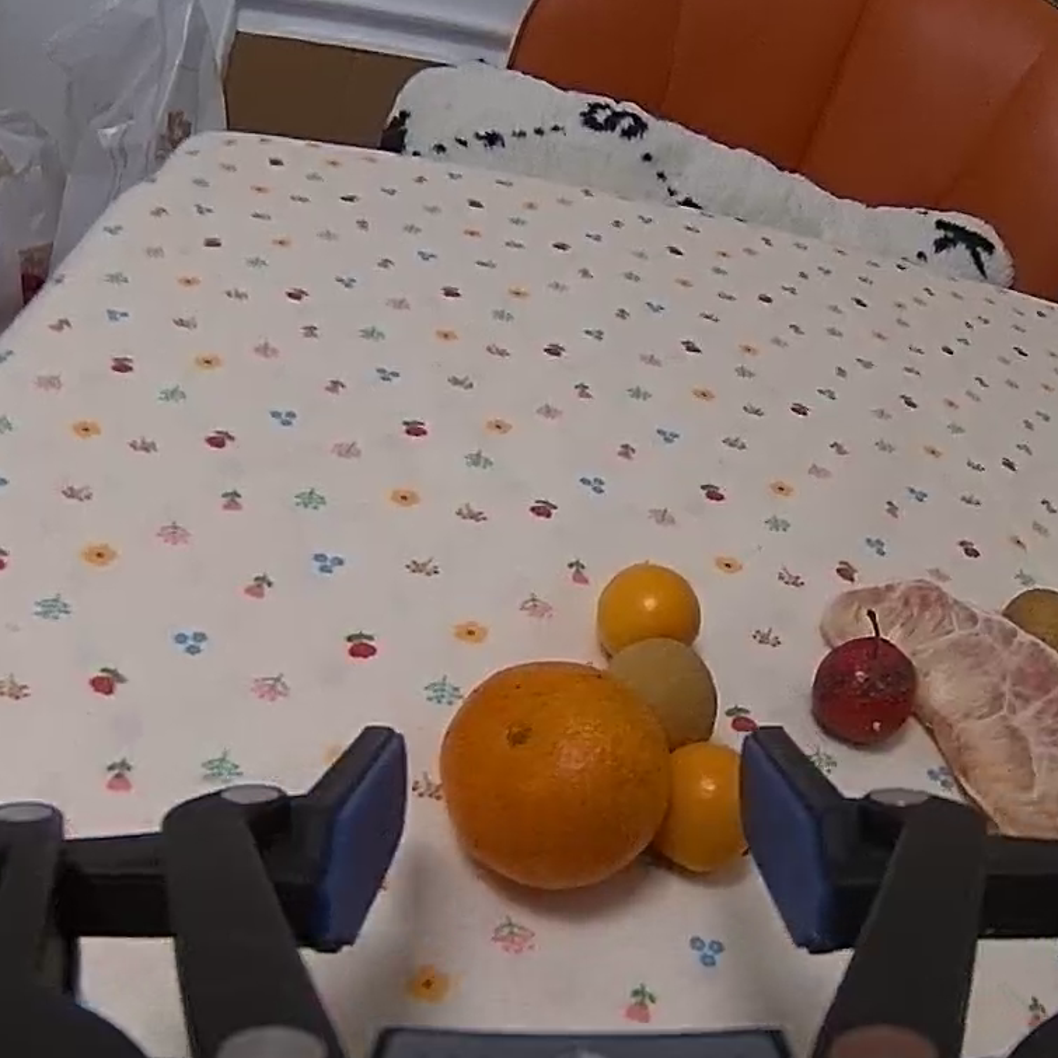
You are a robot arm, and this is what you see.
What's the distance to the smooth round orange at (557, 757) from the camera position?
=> approximately 6.8 inches
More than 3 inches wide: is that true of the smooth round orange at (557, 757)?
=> no
